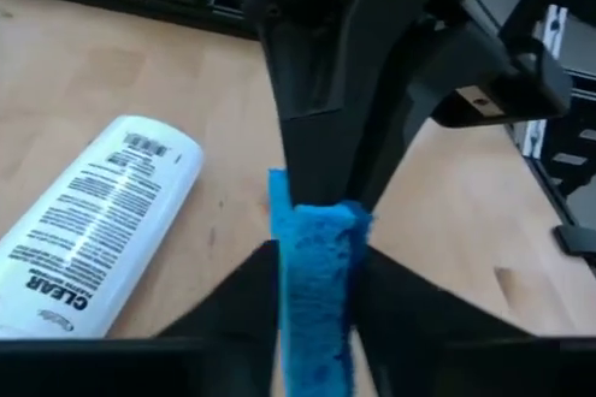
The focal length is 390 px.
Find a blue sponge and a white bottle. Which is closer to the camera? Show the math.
Blue sponge: pixel (320, 232), depth ≈ 9.2 cm
White bottle: pixel (49, 284), depth ≈ 17.2 cm
Comparison: 9.2 < 17.2
Closer: blue sponge
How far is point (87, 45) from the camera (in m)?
0.343
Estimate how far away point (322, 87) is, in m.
0.110
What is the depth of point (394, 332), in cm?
7.3
